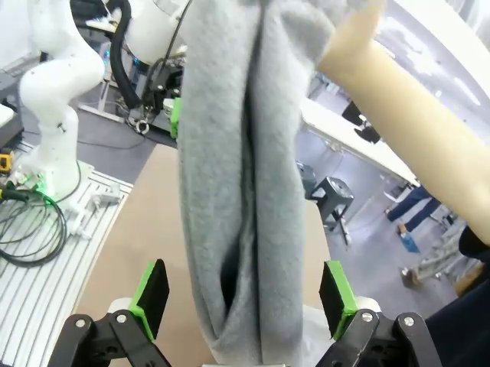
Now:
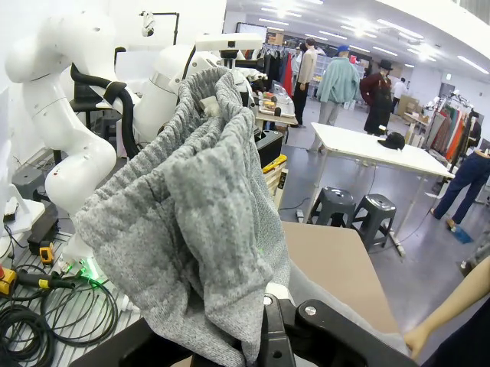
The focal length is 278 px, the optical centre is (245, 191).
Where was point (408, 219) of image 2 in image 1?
[362, 213]
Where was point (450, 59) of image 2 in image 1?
[446, 78]
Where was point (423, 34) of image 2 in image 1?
[427, 46]
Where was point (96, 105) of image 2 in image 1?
[87, 23]
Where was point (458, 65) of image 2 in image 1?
[451, 86]
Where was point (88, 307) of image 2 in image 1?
[37, 225]
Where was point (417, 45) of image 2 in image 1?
[418, 54]
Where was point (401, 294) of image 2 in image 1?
hidden
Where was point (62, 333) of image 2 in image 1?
[6, 249]
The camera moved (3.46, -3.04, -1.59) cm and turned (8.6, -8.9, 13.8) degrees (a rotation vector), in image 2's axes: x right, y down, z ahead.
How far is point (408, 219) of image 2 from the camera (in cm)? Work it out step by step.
Same point in image 1: (362, 213)
Lens distortion: too large to triangulate
Depth: about 273.5 cm
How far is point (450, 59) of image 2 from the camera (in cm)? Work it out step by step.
Same point in image 1: (446, 78)
Lens distortion: too large to triangulate
Depth: about 440.4 cm
